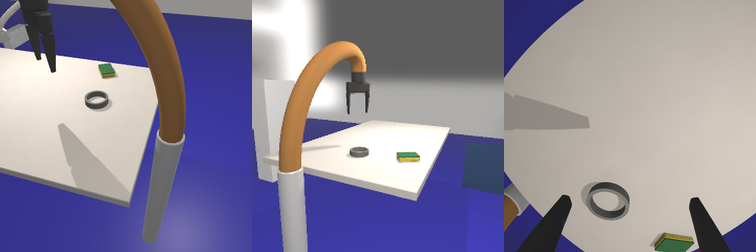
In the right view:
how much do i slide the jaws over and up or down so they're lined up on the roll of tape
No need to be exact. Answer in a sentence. Translate 7 centimeters left and 19 centimeters down.
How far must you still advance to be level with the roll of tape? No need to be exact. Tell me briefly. Roughly 15 centimeters ahead of the tips.
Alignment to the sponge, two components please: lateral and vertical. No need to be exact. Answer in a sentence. Slide 10 centimeters right and 29 centimeters down.
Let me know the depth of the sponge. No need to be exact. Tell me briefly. About 33 centimeters.
